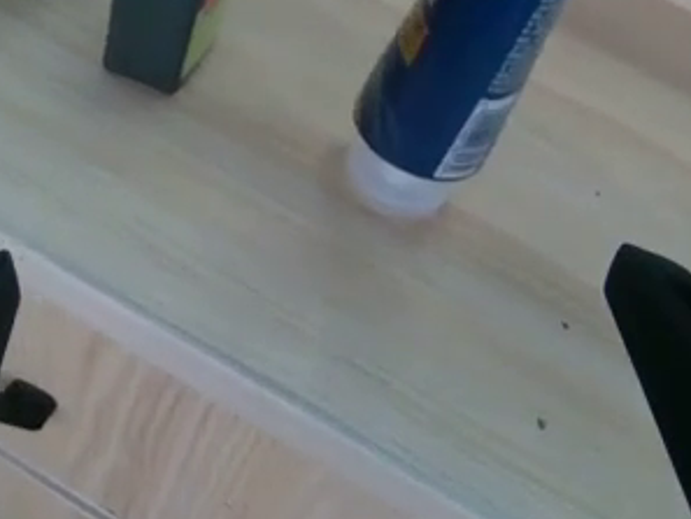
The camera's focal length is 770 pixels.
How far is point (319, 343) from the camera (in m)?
0.27
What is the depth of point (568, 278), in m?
0.33
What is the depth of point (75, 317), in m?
0.27
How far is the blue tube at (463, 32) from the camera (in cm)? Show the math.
Physical span ≈ 4.4 cm
Opposite edges: (413, 7), (531, 66)
Span in pixels = sqrt((531 - 413)^2 + (66 - 7)^2) = 132 px
Depth = focal length * physical span / span in pixels = 770 * 4.4 / 132 = 25.7 cm
